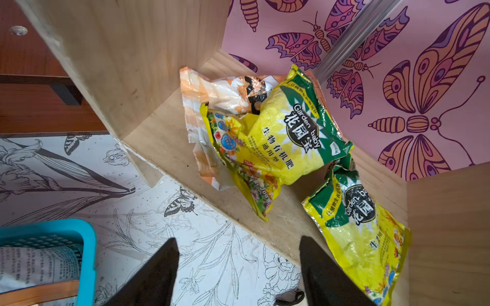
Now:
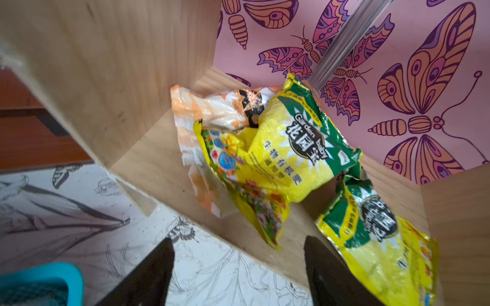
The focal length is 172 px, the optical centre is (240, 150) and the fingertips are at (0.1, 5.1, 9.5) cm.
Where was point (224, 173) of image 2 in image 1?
[225, 153]
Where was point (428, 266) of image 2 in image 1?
[398, 249]
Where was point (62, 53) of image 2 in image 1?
[90, 34]
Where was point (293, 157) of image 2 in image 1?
[288, 144]
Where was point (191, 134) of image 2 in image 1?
[197, 114]
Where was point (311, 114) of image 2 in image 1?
[309, 105]
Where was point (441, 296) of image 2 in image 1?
[406, 276]
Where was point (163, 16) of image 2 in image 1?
[178, 1]
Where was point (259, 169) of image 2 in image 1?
[256, 152]
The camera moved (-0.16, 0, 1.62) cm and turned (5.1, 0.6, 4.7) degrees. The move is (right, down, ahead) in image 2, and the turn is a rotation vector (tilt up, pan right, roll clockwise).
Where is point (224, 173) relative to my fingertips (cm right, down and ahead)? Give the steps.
In image 1: (225, 153)
Lens distortion: small
Without the rotation = (225, 153) rotated by (-5.1, -0.6, -4.7) degrees = (224, 170)
Shift in y = 170 - 173 = -3 px, too small to triangulate
Estimated depth ~ 12.5 cm
Right of the camera = (x - centre x) * depth / focal length = (224 - 240) * 12.5 / 172 = -1.2 cm
Down from the camera = (y - centre y) * depth / focal length = (173 - 150) * 12.5 / 172 = 1.7 cm
From the fingertips = (right, down, depth) - fingertips = (-1.2, 1.7, 12.5) - (0.1, 5.1, 9.5) = (-1.3, -3.4, 3.0) cm
Is that point where the fingertips would close? no
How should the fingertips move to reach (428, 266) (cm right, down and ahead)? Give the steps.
In image 1: (398, 249)
Lens distortion: small, but non-square pixels can throw off triangulation
Estimated depth ~ 16.7 cm
Right of the camera ~ 18.3 cm
Down from the camera ~ 10.5 cm
From the fingertips = (right, down, depth) - fingertips = (18.3, 10.5, 16.7) - (0.1, 5.1, 9.5) = (18.2, 5.4, 7.2) cm
Is that point where the fingertips would close? no
